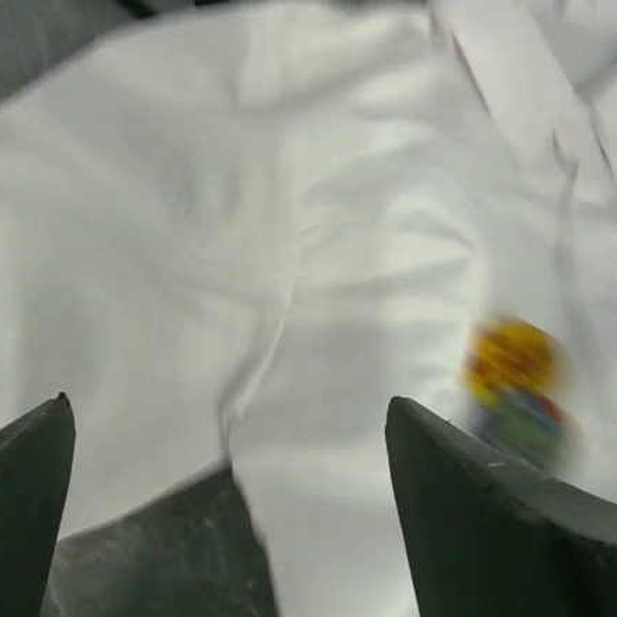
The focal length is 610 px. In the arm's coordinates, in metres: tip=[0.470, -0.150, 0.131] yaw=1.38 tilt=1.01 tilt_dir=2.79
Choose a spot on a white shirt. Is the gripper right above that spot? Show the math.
White shirt: pixel (218, 239)
Where the gripper would land: (165, 412)
Error right in the picture ≈ 0.022 m
Error up in the picture ≈ 0.075 m
Picture right, in the arm's axes = (cos(yaw), sin(yaw)) = (cos(1.38), sin(1.38)) = (0.190, 0.982)
Picture up, in the arm's axes = (-sin(yaw), cos(yaw)) = (-0.982, 0.190)
Move = error right × picture right + error up × picture up = 0.022 × (0.190, 0.982) + 0.075 × (-0.982, 0.190) = (-0.069, 0.036) m
New position = tip + move = (0.470, -0.150) + (-0.069, 0.036) = (0.401, -0.114) m
Length of the move = √((-0.069)² + 0.036²) = 0.078 m
Lined up (within 0.02 m)? 0.078 ≥ 0.02, so no
